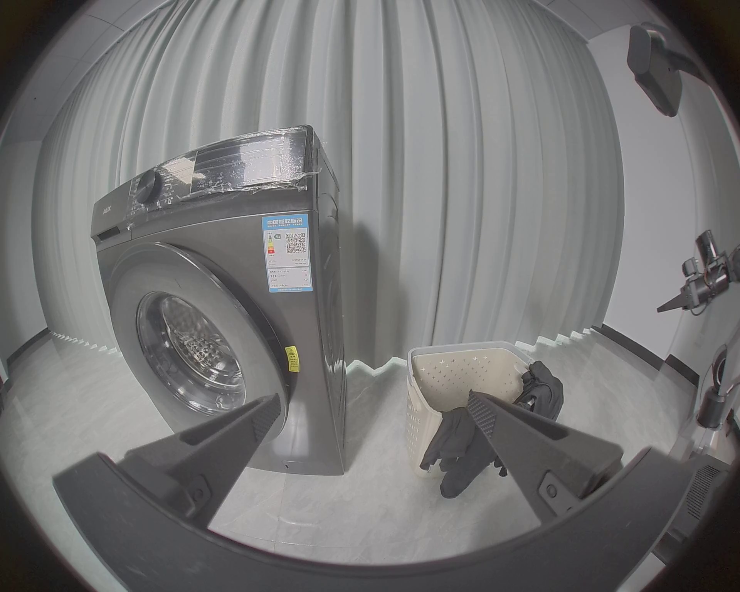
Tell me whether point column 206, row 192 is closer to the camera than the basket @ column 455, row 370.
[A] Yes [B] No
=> A
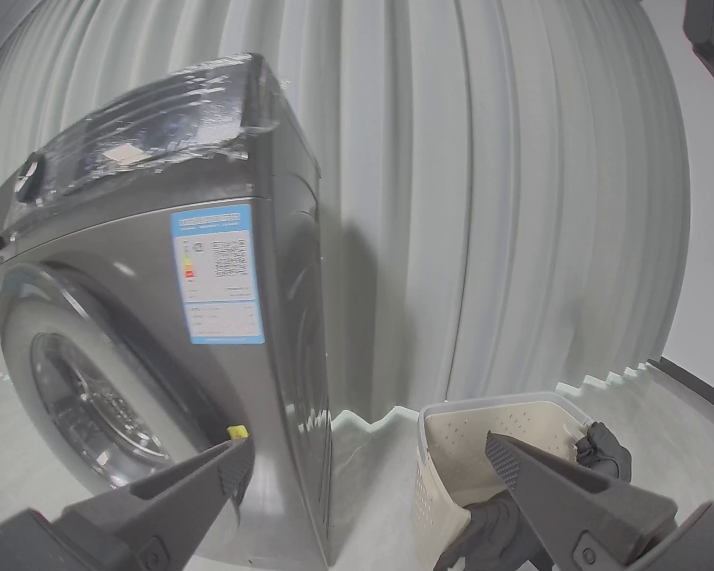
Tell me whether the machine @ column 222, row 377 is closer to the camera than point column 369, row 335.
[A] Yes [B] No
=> A
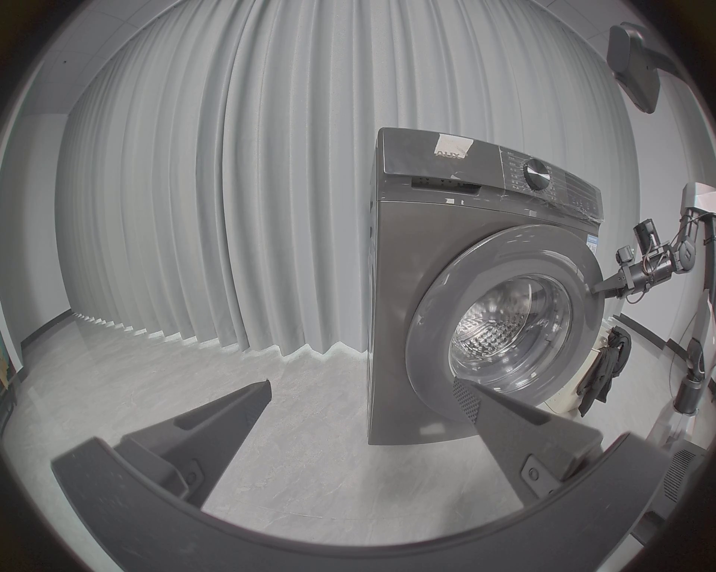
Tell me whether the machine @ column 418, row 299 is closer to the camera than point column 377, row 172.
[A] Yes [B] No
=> B
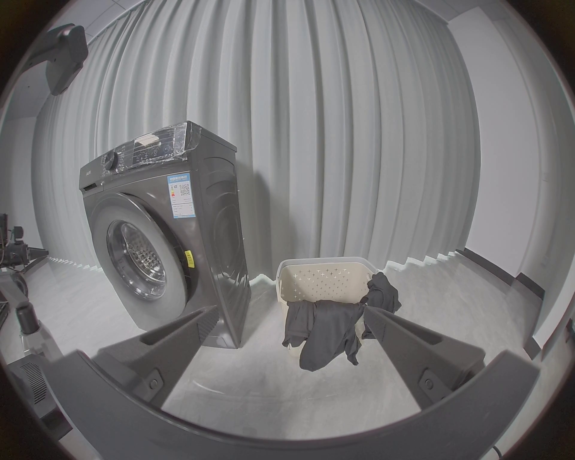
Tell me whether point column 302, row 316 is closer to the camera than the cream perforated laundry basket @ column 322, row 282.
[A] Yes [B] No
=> A
